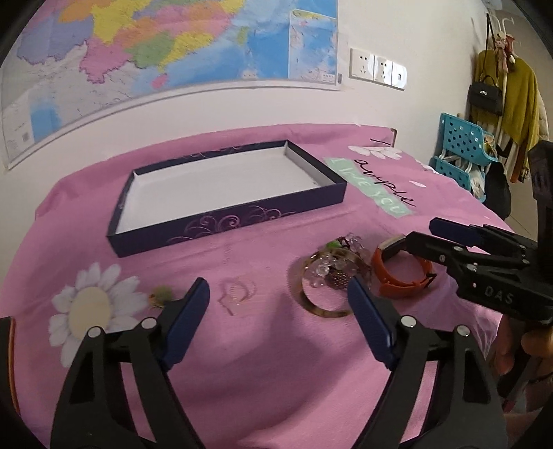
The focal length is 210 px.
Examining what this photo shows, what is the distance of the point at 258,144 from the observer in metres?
0.38

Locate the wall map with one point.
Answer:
[173,45]

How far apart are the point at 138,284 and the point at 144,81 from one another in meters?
0.38

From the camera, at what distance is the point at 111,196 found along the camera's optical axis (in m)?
0.29

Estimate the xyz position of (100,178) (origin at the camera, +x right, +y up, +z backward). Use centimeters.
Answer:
(-37.8, 9.5, -32.7)

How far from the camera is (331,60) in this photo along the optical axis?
0.40 meters

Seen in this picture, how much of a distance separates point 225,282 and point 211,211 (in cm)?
7.4

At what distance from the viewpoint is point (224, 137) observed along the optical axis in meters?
0.41

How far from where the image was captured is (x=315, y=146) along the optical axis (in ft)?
1.42

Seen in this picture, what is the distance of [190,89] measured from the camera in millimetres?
341

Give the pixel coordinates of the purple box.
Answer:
[225,221]

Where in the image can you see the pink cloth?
(242, 363)

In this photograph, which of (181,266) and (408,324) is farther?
(181,266)

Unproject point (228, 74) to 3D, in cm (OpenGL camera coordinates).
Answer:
(-10.1, 30.6, -35.1)

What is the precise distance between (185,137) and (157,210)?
0.700ft

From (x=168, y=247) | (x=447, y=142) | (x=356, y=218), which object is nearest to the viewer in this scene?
(x=168, y=247)

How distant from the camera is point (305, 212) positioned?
262 mm

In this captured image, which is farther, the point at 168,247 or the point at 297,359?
the point at 168,247

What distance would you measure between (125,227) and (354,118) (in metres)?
0.60

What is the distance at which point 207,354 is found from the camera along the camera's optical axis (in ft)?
0.41
